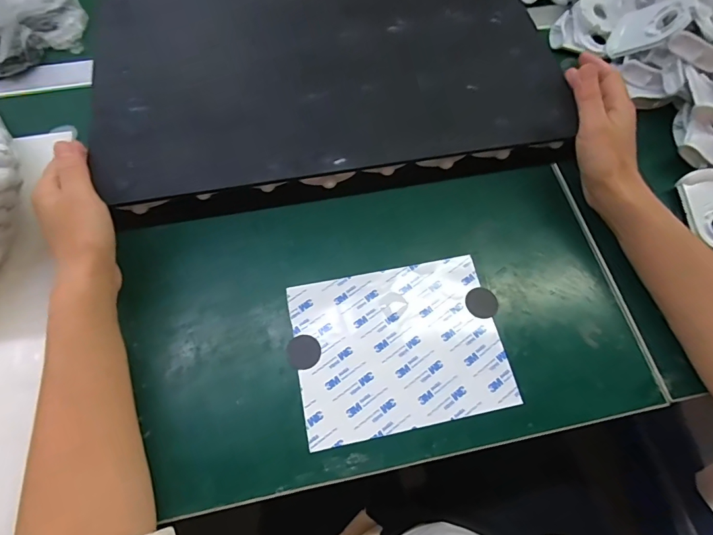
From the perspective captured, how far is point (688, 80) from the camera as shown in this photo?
1.425 ft

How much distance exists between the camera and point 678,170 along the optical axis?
0.452 m

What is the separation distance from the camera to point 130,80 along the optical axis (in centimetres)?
42.1

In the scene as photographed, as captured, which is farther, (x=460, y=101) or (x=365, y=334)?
(x=460, y=101)

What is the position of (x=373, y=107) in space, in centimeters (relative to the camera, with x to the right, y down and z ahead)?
(1.8, -17.0, 42.9)

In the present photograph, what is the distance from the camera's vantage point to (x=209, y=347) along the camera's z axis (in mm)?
349

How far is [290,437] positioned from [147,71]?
1.303 ft

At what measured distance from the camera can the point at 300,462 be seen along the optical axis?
311mm

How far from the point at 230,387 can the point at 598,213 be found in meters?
0.375

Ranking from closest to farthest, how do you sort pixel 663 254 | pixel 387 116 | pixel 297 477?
pixel 297 477, pixel 663 254, pixel 387 116

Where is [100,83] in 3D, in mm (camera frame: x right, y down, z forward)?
(-262, -189, 416)

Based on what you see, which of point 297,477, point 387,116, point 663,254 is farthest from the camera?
point 387,116

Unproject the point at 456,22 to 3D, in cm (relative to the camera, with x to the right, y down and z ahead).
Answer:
(11.8, -28.8, 47.7)

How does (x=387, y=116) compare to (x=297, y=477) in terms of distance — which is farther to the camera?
(x=387, y=116)

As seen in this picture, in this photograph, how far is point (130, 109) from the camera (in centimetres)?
40.4

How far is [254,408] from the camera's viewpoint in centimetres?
32.6

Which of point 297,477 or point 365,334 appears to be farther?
point 365,334

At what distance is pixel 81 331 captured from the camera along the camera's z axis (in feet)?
0.926

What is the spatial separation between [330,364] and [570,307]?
0.725 ft

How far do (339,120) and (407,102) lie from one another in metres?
0.074

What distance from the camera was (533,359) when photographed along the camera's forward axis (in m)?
0.344

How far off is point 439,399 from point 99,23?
546mm

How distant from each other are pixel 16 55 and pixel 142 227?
0.288m
